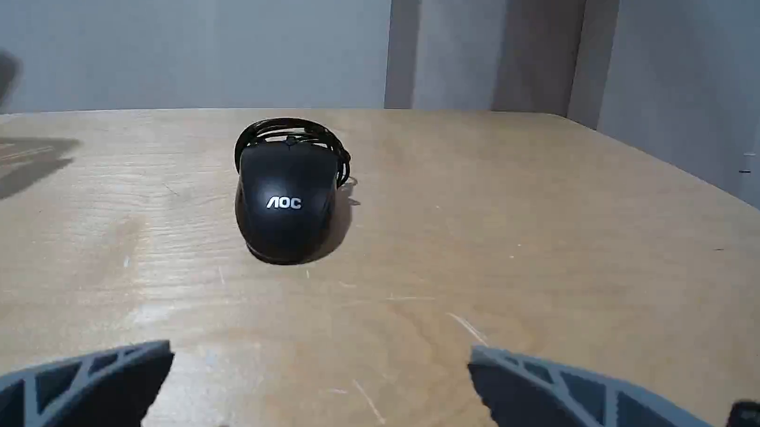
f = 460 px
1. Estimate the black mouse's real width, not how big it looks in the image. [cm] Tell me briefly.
The black mouse: about 5.3 cm.
